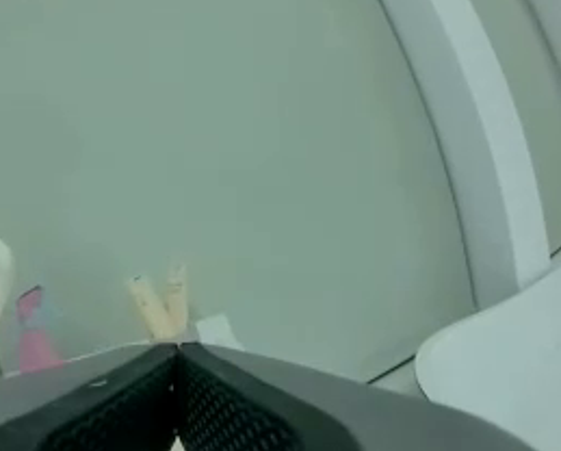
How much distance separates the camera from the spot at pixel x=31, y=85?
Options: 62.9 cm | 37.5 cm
62.9 cm
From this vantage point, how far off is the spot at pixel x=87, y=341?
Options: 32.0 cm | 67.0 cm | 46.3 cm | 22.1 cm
67.0 cm
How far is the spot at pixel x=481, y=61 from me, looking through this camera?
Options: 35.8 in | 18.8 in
35.8 in
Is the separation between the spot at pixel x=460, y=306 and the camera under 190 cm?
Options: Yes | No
Yes
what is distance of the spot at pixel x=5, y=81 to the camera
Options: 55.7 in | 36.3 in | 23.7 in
23.7 in
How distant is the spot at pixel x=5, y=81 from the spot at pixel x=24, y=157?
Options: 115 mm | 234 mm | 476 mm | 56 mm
234 mm
